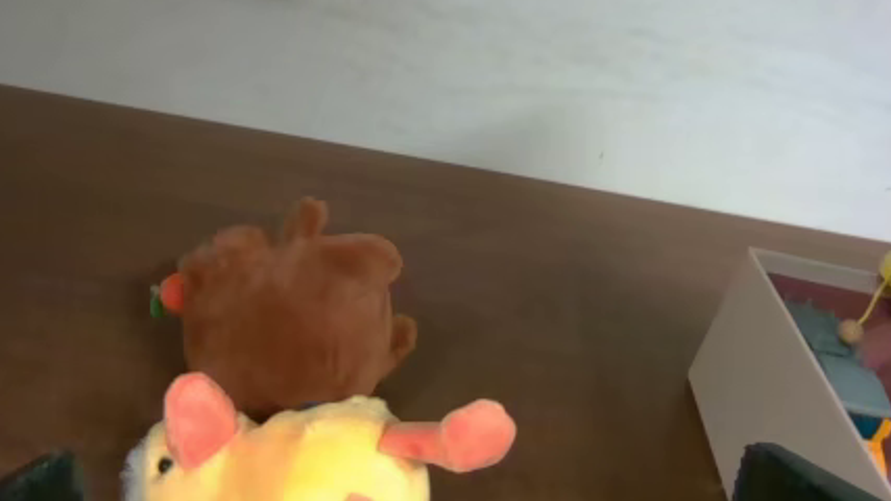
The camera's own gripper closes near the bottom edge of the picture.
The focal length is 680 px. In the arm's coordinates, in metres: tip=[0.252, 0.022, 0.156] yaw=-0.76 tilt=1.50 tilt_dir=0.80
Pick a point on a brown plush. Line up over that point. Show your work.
Brown plush: at (299, 337)
Where the gripper would land: below the image
Gap right in the image ≈ -0.032 m
Gap up in the image ≈ 0.166 m
Image right, in the arm's axes = (cos(yaw), sin(yaw)) = (cos(-0.76), sin(-0.76)) = (0.725, -0.689)
Image up, in the arm's axes = (-sin(yaw), cos(yaw)) = (0.689, 0.725)
Move = gap right · image right + gap up · image up = -0.032 · (0.725, -0.689) + 0.166 · (0.689, 0.725) = (0.091, 0.142) m
New position = tip + move = (0.252, 0.022) + (0.091, 0.142) = (0.343, 0.164) m
Length of the move = √(0.091² + 0.142²) = 0.169 m
Already lined up (within 0.02 m)? 0.169 ≥ 0.02, so no
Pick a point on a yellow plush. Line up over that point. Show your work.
Yellow plush: at (299, 493)
Where the gripper would land: below the image
Gap right in the image ≈ -0.020 m
Gap up in the image ≈ 0.083 m
Image right, in the arm's axes = (cos(yaw), sin(yaw)) = (cos(-0.76), sin(-0.76)) = (0.725, -0.689)
Image up, in the arm's axes = (-sin(yaw), cos(yaw)) = (0.689, 0.725)
Move = gap right · image right + gap up · image up = -0.020 · (0.725, -0.689) + 0.083 · (0.689, 0.725) = (0.043, 0.074) m
New position = tip + move = (0.252, 0.022) + (0.043, 0.074) = (0.295, 0.096) m
Length of the move = √(0.043² + 0.074²) = 0.086 m
Already lined up (within 0.02 m)? 0.086 ≥ 0.02, so no
